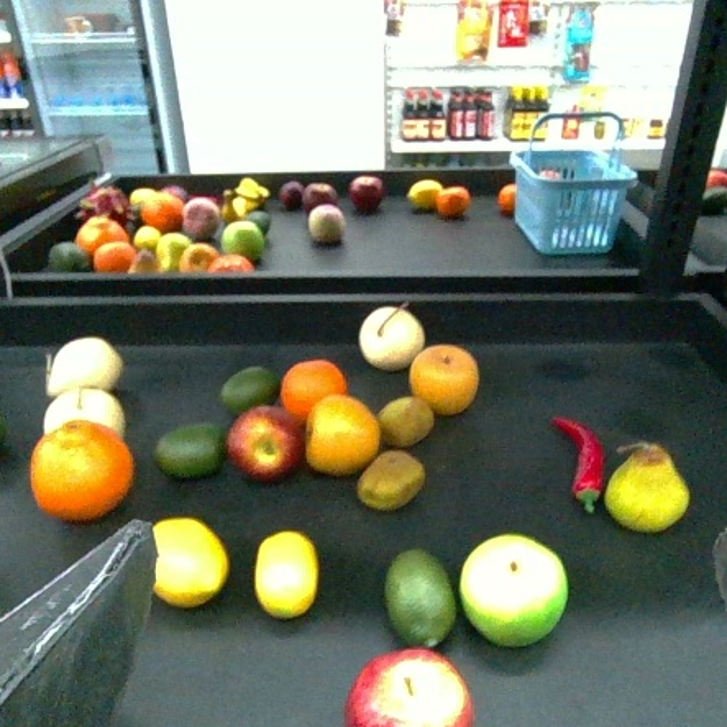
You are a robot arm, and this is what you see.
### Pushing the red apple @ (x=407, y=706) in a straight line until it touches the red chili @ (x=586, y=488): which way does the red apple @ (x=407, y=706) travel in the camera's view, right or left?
right

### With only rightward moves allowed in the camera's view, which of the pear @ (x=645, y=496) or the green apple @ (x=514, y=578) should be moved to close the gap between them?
the green apple

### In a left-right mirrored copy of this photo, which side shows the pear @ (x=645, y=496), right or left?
left

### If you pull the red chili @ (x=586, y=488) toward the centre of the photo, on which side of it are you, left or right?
left

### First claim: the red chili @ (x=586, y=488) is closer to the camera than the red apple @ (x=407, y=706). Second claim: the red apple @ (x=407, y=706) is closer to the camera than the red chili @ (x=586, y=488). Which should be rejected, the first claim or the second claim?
the first claim

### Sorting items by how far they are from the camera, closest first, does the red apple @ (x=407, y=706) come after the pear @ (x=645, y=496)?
no

